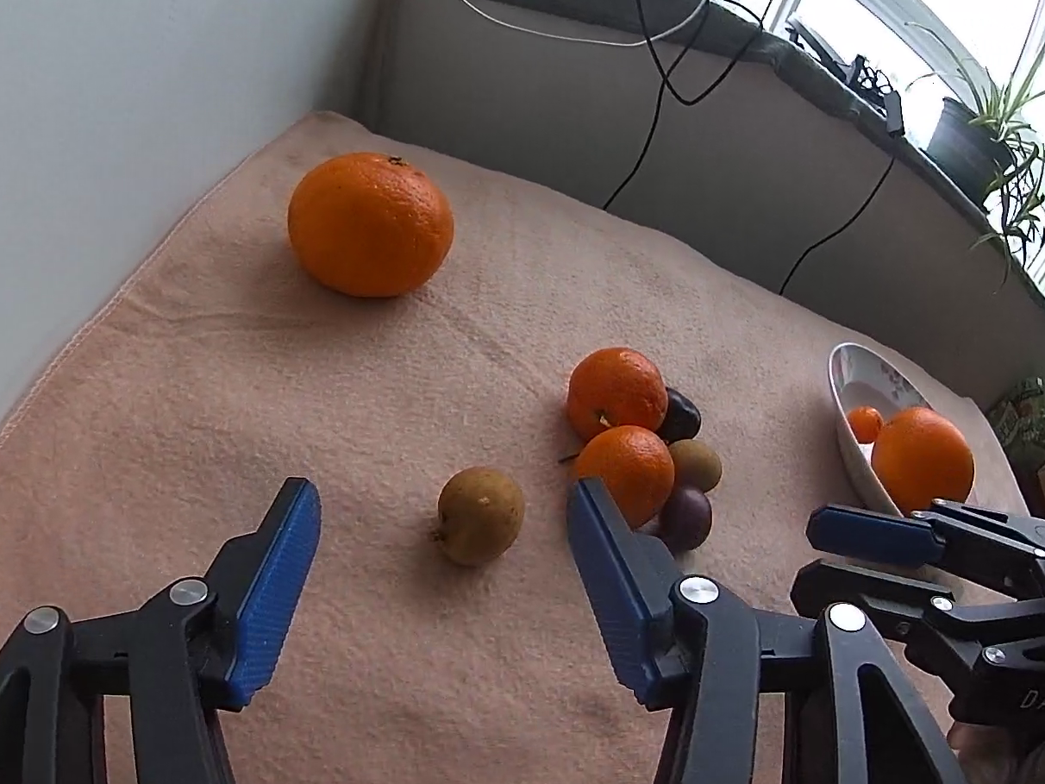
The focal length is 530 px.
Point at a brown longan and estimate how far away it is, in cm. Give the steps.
Pixel: (479, 516)
Edge pixels: (436, 514), (523, 521)
Span in the image = √((523 - 436)² + (521 - 514)²) = 87 px
Real span ≈ 2.5 cm
Depth = focal length × real span / span in the image = 530 × 2.5 / 87 = 15.2 cm
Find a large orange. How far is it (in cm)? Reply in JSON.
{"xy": [370, 222], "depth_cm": 20.0}
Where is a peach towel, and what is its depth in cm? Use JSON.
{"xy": [127, 467], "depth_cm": 13.7}
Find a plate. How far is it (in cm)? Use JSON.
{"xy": [850, 398], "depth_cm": 27.3}
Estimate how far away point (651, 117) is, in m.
0.429
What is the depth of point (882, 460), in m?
0.213
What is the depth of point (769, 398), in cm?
26.3
